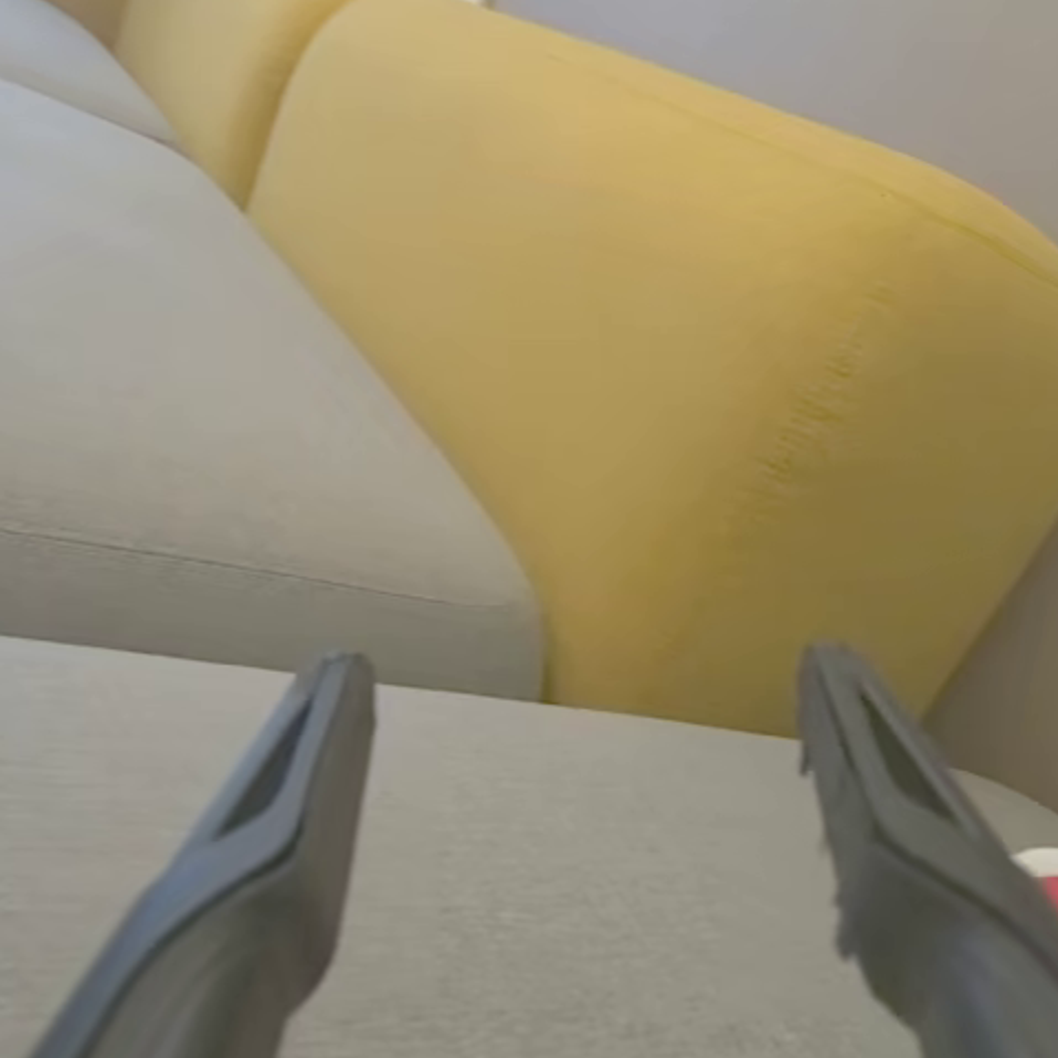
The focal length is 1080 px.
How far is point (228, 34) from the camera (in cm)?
165.6
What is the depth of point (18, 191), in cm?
84.1
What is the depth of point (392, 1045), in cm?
26.5
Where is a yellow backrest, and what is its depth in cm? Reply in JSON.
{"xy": [729, 339], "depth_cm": 66.9}
